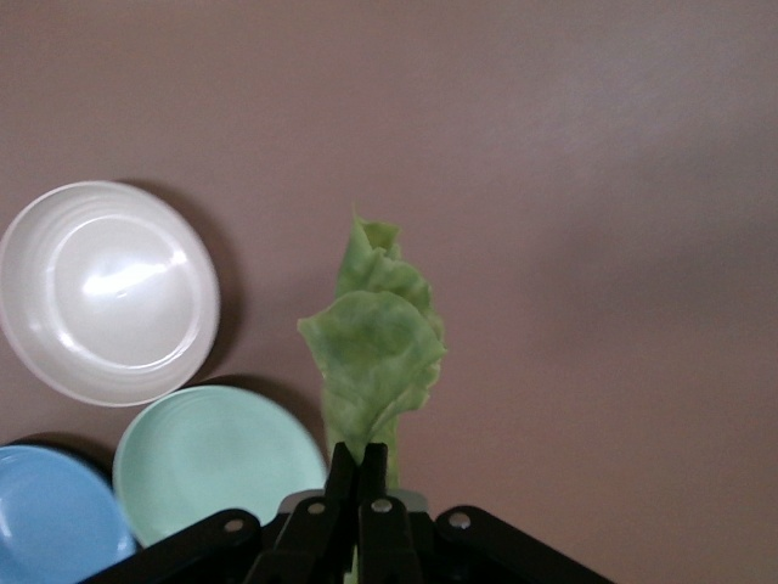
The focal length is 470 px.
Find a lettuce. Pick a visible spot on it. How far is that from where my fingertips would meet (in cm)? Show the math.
Where the fingertips would meet: pixel (361, 465), depth ≈ 16.4 cm
Lettuce: pixel (372, 359), depth ≈ 13.9 cm
Forward = object depth - fingertip depth = 13.9 - 16.4 = -2.5 cm
Right of the fingertips ≈ 0.5 cm
Down from the fingertips ≈ -4.0 cm
Straight-line distance = sqrt(forward^2 + right^2 + down^2) = sqrt((-2.5)^2 + 0.5^2 + (-4.0)^2) = 4.7 cm
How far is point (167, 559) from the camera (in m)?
0.097
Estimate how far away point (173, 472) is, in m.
0.445
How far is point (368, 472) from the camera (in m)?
0.138
